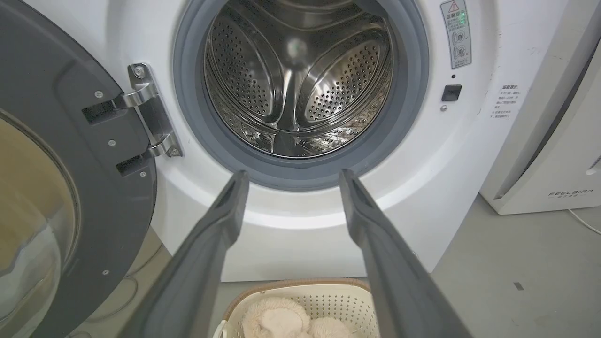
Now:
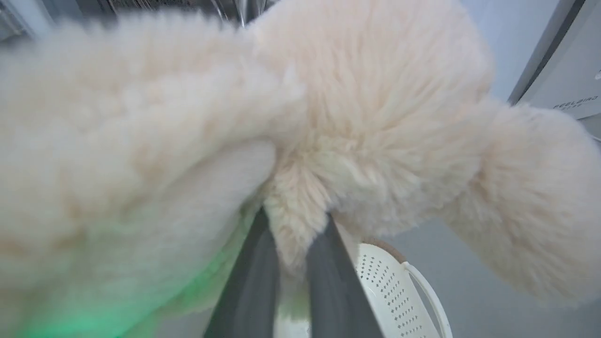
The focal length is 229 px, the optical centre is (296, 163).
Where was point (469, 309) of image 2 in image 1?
out of view
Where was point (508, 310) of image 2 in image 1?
out of view
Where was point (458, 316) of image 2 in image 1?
out of view
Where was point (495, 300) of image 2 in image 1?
out of view
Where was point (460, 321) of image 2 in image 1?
out of view
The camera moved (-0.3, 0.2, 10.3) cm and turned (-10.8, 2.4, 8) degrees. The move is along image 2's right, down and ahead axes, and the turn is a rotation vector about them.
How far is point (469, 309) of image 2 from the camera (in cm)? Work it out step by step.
In image 1: out of view, so can't triangulate
Depth by eye ≈ 40.2 cm
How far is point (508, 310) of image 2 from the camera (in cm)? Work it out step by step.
In image 1: out of view, so can't triangulate
Depth by eye ≈ 39.1 cm
